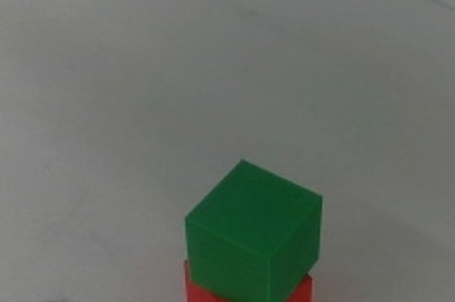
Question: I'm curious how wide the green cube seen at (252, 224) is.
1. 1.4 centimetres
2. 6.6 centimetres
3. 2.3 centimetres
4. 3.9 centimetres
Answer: 2. 6.6 centimetres

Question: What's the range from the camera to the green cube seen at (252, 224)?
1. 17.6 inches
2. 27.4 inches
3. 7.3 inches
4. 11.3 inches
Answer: 1. 17.6 inches

